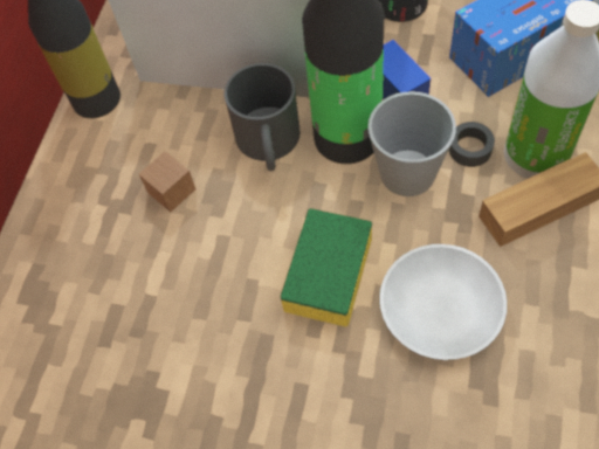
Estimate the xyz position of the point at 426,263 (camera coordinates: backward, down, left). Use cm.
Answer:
(-77.4, 3.9, -12.7)

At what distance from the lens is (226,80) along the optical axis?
0.899 m

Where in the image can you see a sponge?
(326, 267)

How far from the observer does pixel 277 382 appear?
736 mm

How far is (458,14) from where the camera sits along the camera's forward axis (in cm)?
84.5

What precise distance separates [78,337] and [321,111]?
0.334 m

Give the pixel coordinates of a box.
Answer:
(510,26)

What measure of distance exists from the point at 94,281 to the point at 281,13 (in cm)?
33.8

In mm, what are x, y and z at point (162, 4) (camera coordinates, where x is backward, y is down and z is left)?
(-805, -231, 144)

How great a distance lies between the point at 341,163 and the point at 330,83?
13.5 cm

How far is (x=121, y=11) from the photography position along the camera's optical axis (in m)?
0.827

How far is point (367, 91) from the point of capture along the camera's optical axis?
2.463 feet

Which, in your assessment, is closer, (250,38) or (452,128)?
(452,128)

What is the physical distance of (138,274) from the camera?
80.3 centimetres

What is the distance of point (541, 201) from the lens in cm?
77.2

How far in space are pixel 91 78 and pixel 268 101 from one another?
7.81 inches

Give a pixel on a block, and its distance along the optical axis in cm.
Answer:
[543, 199], 77.3 cm

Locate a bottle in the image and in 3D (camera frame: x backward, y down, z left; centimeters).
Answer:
(343,50), at (-69.0, -15.6, -3.9)

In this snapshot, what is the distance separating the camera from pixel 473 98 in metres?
0.881
